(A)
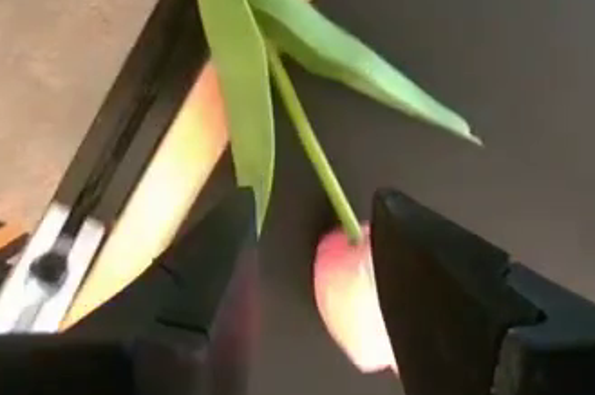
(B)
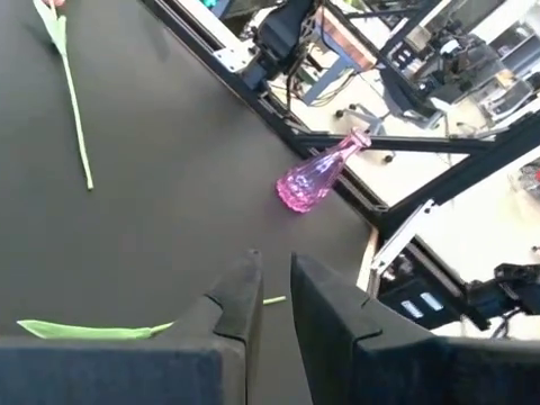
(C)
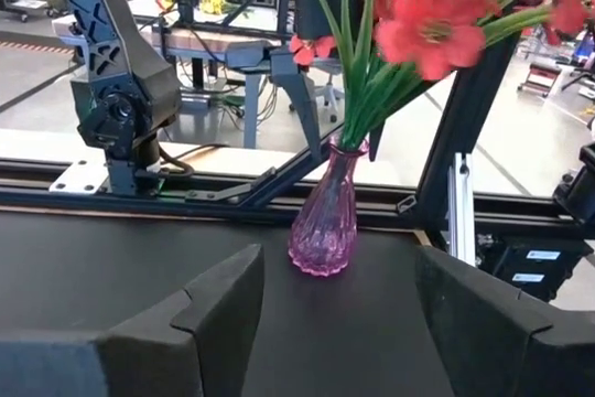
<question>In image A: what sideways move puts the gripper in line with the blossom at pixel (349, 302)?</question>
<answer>Right 1.2 cm.</answer>
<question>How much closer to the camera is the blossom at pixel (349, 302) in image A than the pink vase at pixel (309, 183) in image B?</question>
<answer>35.4 cm.</answer>
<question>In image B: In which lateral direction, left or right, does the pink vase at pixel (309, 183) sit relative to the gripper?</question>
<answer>Right.</answer>
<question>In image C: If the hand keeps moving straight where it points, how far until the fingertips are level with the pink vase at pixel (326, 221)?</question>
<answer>20.8 cm.</answer>
